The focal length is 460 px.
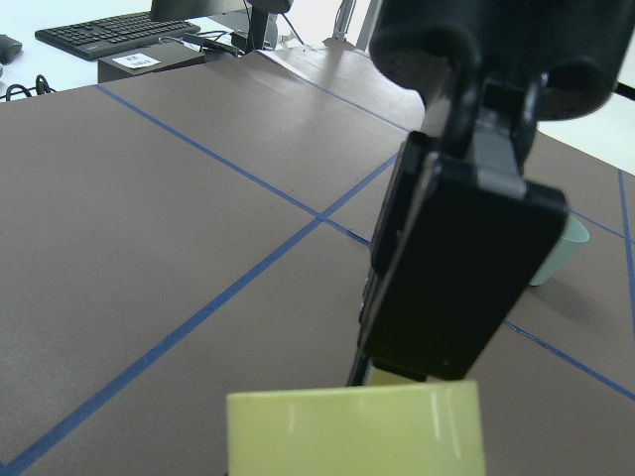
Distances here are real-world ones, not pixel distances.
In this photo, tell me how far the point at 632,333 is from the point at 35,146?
0.741m

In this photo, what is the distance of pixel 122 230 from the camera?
45.0 cm

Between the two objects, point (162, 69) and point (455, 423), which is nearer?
point (455, 423)

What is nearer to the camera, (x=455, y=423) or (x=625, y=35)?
(x=455, y=423)

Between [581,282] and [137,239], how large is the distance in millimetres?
568

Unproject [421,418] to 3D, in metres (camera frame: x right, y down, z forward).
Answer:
(0.017, 0.029, 0.075)

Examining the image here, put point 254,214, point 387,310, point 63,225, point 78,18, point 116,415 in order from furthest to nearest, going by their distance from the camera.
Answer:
point 78,18 → point 254,214 → point 63,225 → point 116,415 → point 387,310

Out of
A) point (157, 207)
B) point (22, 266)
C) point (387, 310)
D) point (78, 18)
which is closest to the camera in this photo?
point (387, 310)

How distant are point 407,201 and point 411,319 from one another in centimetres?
3.0

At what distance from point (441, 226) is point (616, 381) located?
1.677 feet

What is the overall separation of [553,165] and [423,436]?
3.393 feet

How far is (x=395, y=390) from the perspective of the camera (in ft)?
0.249

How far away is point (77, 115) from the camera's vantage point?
1.926 feet

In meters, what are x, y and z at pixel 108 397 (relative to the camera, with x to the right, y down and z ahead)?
(-0.145, 0.109, 0.318)

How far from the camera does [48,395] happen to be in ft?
1.008

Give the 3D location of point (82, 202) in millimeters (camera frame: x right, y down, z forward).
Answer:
(-237, -38, 464)

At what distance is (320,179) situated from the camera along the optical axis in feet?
2.101

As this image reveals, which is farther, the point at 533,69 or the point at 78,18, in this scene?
the point at 78,18

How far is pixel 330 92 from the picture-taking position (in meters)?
0.922

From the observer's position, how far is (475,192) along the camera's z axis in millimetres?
93

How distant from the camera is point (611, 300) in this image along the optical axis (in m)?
0.613

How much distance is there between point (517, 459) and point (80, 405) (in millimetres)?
336

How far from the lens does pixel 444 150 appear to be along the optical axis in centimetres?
11.2
